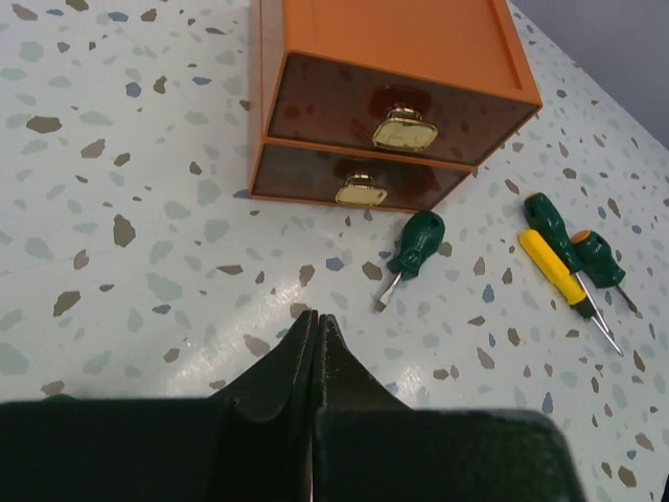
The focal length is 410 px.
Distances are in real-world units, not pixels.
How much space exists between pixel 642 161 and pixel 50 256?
66.5cm

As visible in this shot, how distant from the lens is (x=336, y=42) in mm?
213

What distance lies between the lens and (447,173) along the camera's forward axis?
31.5cm

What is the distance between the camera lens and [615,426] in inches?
13.99

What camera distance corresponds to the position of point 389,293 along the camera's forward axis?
32.4cm

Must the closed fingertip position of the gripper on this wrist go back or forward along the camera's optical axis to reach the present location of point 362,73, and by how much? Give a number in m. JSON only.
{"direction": "forward", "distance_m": 0.069}

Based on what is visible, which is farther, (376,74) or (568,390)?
(568,390)

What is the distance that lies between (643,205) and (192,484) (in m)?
0.614

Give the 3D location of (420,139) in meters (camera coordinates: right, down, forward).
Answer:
(0.050, -0.072, 0.256)

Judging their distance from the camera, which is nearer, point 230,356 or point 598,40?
point 230,356

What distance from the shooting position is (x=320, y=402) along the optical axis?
0.072m

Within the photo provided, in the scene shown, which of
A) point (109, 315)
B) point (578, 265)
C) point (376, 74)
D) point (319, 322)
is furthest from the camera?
point (578, 265)

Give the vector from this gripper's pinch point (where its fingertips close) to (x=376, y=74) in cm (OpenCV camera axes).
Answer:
(2.7, -12.1, 7.1)

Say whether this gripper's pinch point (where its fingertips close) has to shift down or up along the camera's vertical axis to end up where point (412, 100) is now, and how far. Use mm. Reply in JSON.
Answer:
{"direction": "up", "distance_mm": 115}

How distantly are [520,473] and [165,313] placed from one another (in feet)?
0.910

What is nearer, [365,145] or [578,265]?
[365,145]

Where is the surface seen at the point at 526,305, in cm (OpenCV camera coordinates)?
(17.2, 4.8, 37.6)

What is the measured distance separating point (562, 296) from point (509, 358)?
3.90 inches

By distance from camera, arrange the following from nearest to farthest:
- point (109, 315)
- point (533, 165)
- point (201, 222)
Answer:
point (109, 315)
point (201, 222)
point (533, 165)

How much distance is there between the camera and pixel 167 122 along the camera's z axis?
12.98 inches

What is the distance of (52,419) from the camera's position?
0.032 m

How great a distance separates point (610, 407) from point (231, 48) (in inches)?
18.90

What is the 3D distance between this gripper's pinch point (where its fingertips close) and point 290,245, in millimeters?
180

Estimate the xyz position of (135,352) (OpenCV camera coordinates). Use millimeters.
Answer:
(-131, 63, 258)

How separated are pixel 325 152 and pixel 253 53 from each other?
0.166 m

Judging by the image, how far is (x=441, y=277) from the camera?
358 millimetres

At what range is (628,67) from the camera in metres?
0.581
